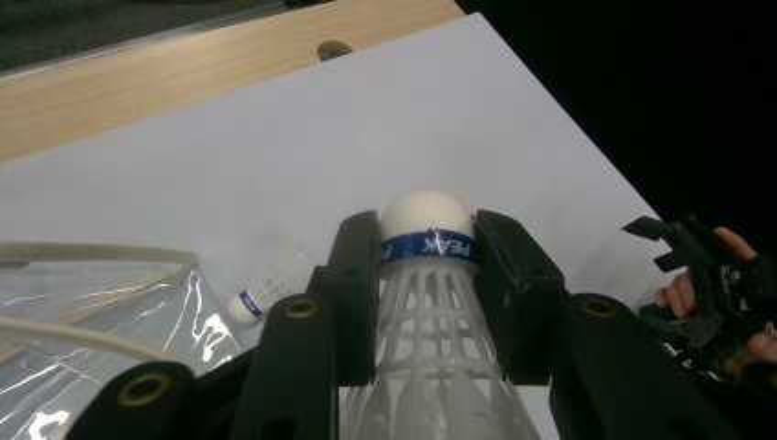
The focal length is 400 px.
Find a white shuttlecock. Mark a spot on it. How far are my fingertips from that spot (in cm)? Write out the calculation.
Where the fingertips would meet: at (422, 246), depth ≈ 11.4 cm
White shuttlecock: at (281, 279), depth ≈ 31.6 cm
Ahead = object depth − fingertip depth = 31.6 − 11.4 = 20.2 cm
Right of the fingertips ≈ -9.5 cm
Down from the fingertips ≈ 4.0 cm
Distance = √(ahead² + right² + down²) = √(20.2² + (-9.5)² + 4.0²) = 22.7 cm
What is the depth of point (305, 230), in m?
0.384
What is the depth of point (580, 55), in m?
0.693
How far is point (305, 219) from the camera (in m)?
0.389
